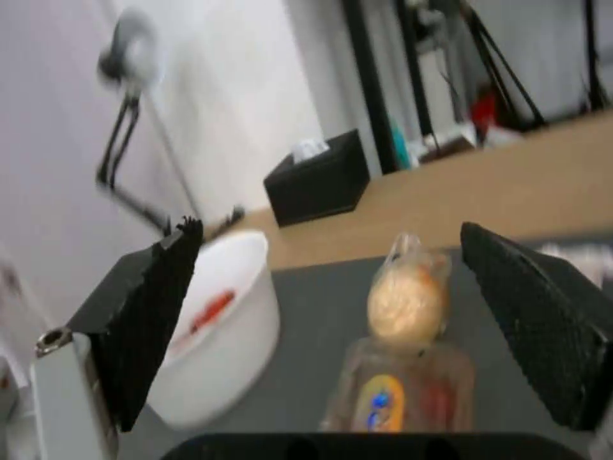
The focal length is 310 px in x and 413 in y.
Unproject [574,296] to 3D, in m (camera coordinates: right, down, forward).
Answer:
(0.067, 0.013, 0.076)

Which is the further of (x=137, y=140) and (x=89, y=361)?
(x=137, y=140)

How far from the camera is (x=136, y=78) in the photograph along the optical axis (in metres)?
0.69

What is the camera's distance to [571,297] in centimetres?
7.6

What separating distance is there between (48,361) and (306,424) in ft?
0.94

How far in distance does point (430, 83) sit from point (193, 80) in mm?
1200

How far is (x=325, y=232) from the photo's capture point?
24.26 inches

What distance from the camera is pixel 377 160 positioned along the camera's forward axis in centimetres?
90.4

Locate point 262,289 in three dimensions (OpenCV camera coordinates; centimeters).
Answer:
(-5.3, 5.7, 37.6)

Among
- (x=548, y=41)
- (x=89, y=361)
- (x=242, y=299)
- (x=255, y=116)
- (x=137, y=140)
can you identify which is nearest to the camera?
(x=89, y=361)

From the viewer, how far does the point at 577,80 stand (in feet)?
7.41

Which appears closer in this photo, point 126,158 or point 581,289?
point 581,289

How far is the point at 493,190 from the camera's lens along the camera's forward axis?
0.47 meters

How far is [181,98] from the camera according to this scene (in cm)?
89.2

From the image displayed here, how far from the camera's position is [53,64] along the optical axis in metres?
0.91

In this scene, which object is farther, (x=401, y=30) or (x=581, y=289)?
(x=401, y=30)

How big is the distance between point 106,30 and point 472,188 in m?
0.97

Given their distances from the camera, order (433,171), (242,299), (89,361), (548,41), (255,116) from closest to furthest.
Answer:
(89,361) < (242,299) < (433,171) < (255,116) < (548,41)

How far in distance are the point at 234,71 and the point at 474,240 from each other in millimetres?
762

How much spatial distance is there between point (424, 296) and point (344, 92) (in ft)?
2.06

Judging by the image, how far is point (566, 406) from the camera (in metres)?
0.07

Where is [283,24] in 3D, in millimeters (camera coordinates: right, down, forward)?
(-48, -325, 672)

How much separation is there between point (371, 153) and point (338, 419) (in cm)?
69.6
